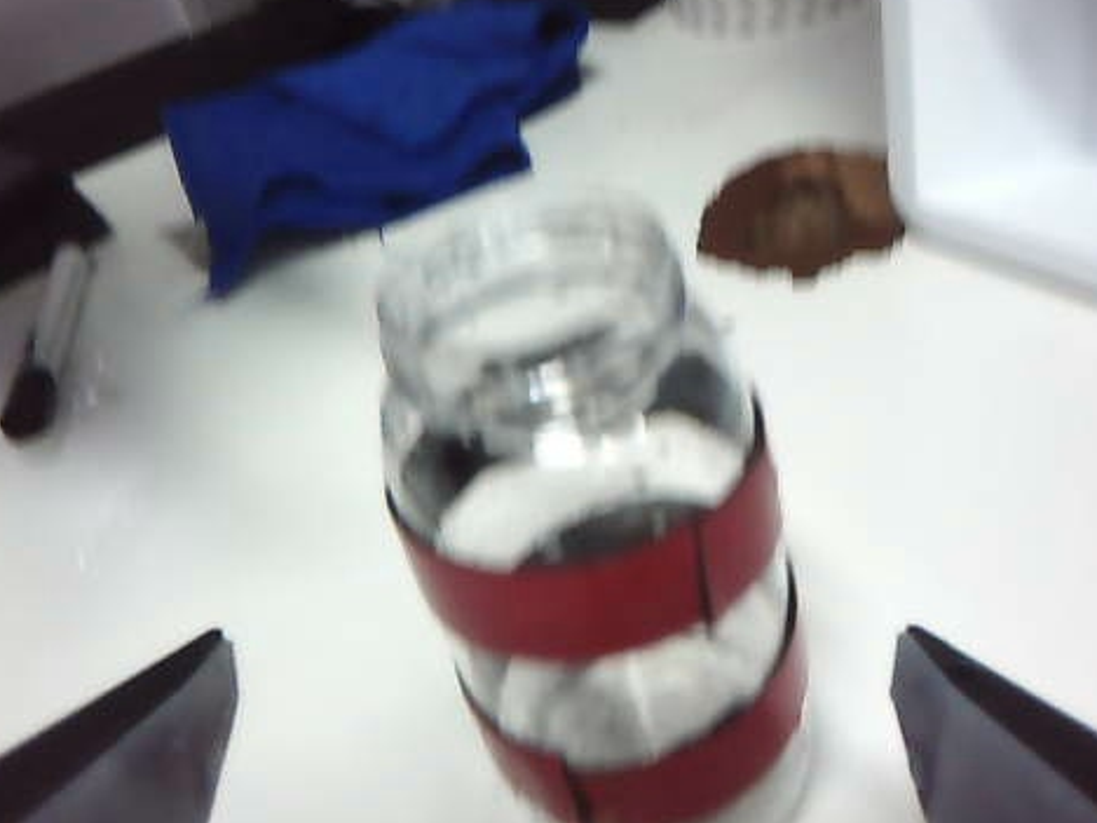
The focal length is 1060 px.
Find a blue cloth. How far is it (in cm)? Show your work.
Pixel: (355, 141)
Opposite edges: (190, 201), (574, 58)
Apparent size = sqrt((574 - 190)^2 + (201 - 58)^2) = 410 px
True size: about 19.8 cm
Depth = focal length * true size / apparent size = 1060 * 19.8 / 410 = 51.2 cm
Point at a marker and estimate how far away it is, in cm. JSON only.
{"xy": [26, 413], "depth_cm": 40.3}
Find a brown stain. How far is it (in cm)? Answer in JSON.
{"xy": [798, 212], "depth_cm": 39.5}
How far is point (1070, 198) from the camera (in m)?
0.327
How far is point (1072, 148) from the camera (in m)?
0.338
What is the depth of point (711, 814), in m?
0.183
